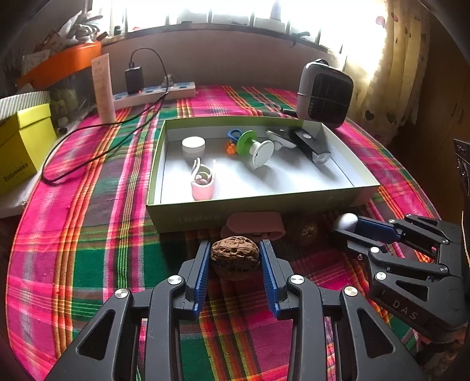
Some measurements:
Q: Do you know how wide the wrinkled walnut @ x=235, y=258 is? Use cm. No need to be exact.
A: 3 centimeters
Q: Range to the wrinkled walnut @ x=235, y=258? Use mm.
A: 98 millimeters
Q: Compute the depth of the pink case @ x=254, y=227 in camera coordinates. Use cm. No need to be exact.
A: 13 centimeters
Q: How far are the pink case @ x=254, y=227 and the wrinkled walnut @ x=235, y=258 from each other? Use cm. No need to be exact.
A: 4 centimeters
